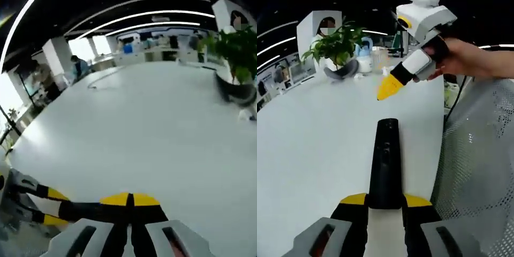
The depth of the long black remote control at (384, 160) is 13.3 centimetres.
Of point (320, 180) and the white table at (306, 155), the one sitting further away is the white table at (306, 155).
The blue-and-white jug at (364, 56) lies at roughly 48.2 centimetres from the camera.
The estimated distance from the white table at (306, 155) to the long black remote control at (384, 160) is 14.5 centimetres.
Measured from the camera, point (314, 57) sits behind point (408, 165) by 26.8 centimetres.
Between point (322, 73) and point (409, 142), the more distant from the lens is point (322, 73).
